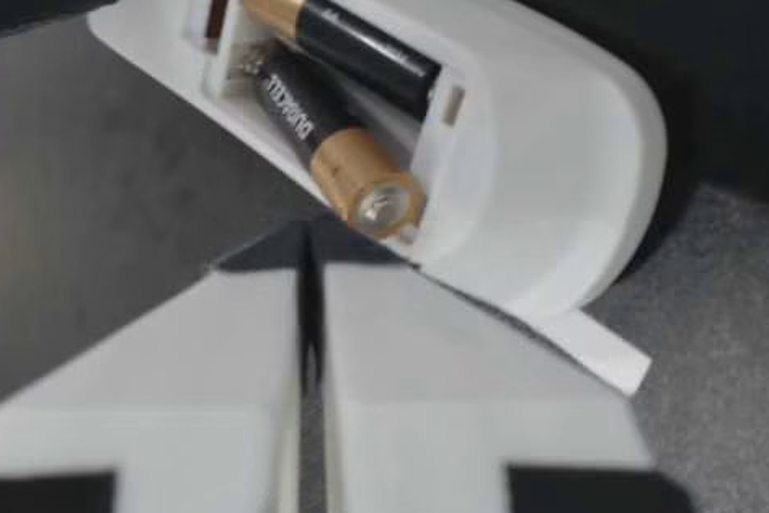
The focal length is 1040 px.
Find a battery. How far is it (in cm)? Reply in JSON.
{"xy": [377, 196], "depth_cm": 17.1}
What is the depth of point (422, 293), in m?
0.091
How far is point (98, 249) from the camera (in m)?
0.298
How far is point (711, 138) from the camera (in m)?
0.160
